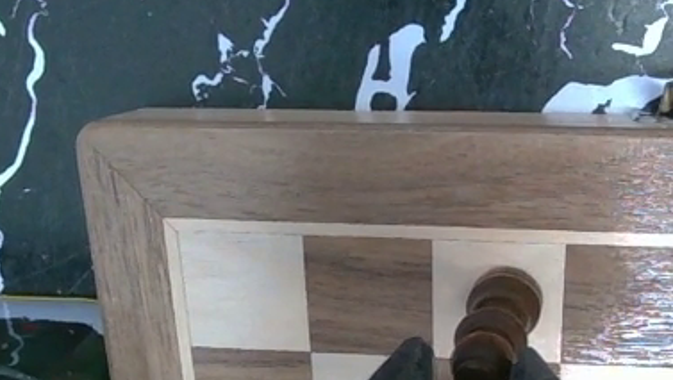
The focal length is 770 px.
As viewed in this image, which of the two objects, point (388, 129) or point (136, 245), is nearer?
point (388, 129)

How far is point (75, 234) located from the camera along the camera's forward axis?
230 millimetres

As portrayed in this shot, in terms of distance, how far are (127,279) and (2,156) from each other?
0.058m

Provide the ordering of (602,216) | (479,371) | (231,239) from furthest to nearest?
(231,239) → (602,216) → (479,371)

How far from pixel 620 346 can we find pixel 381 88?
8.6 cm

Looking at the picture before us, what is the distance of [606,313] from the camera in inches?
6.68

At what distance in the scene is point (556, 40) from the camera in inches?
7.22

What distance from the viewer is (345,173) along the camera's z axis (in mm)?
179

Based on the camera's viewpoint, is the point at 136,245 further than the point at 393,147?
Yes

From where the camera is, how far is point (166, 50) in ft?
0.690

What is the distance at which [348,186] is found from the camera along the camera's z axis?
180 mm

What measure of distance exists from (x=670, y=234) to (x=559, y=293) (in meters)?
0.028

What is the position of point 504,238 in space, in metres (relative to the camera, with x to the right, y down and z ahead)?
(0.038, 0.011, 0.172)

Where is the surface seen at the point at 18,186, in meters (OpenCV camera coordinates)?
(-0.085, 0.000, 0.231)

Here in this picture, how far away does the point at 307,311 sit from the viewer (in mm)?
189

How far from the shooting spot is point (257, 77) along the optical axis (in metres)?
0.205

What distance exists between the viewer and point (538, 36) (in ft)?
0.605

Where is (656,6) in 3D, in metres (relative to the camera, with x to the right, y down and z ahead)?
(0.075, -0.043, 0.176)

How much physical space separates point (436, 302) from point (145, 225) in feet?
0.235

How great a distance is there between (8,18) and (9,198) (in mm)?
48

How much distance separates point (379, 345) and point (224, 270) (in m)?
0.041

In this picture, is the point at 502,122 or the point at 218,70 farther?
the point at 218,70

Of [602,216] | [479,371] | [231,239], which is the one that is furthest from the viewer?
[231,239]
